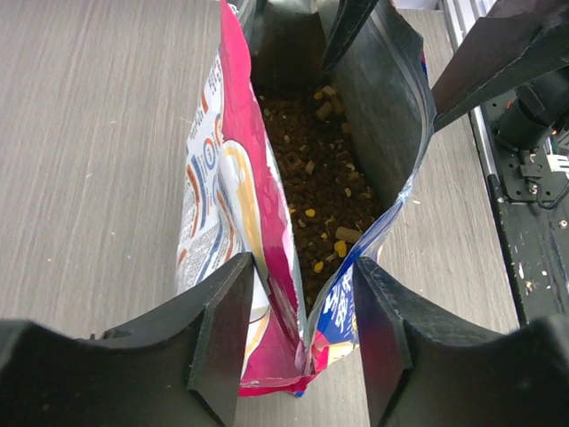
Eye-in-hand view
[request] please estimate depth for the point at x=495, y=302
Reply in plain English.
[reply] Depth: 423mm.
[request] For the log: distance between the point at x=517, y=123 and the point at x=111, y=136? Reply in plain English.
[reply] Close to 516mm.
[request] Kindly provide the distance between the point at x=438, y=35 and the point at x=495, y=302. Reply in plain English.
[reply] They're about 427mm apart.
